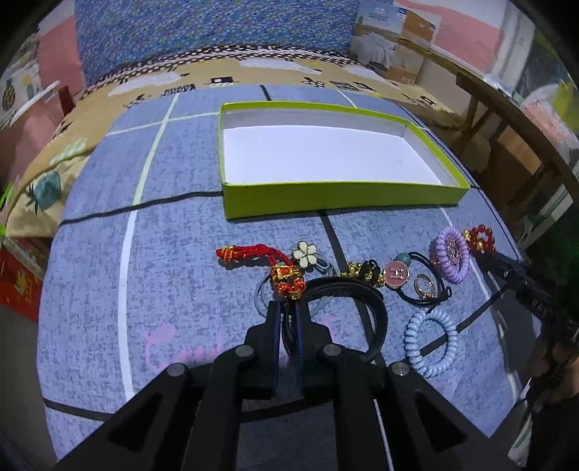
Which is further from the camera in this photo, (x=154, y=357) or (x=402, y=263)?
(x=402, y=263)

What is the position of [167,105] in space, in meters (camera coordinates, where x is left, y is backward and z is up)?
(0.193, -0.268, 0.232)

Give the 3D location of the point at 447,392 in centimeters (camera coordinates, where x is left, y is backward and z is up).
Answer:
(-12.0, -10.6, -10.6)

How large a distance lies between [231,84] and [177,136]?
44.2cm

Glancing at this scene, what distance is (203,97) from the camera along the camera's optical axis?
28.7cm

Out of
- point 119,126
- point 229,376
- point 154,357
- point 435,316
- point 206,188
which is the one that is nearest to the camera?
point 229,376

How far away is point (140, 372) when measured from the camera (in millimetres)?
97

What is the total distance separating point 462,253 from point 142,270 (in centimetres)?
27.6

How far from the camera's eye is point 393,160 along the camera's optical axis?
243 millimetres

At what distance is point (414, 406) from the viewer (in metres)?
0.047

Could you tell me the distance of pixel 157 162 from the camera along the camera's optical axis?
0.627 ft

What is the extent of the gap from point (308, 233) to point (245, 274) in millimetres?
57

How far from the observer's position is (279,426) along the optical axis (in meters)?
0.094

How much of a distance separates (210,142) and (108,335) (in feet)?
0.693

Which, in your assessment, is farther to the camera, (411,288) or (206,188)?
(206,188)

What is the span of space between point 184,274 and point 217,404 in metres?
0.101

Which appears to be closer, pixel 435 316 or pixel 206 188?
pixel 435 316

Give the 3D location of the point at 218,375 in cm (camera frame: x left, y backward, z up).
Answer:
(2.3, -6.3, -4.2)

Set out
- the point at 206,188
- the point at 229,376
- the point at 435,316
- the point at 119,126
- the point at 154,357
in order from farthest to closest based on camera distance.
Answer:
the point at 119,126, the point at 206,188, the point at 435,316, the point at 154,357, the point at 229,376

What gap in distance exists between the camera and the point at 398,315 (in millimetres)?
139

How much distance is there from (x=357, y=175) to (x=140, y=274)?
21.4cm

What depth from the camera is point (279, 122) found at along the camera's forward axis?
24.3 cm

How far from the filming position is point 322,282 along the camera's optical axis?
0.133 m
